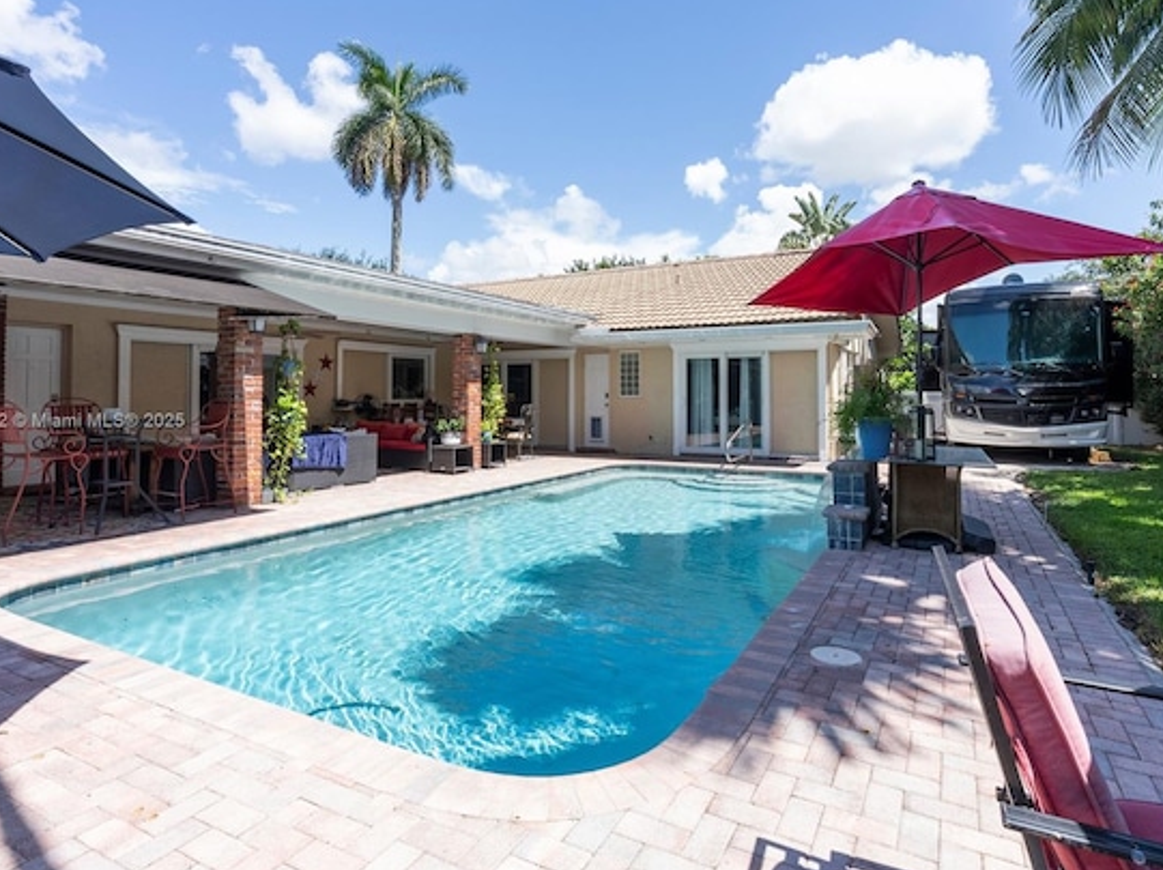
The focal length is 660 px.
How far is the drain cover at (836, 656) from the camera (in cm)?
393.8
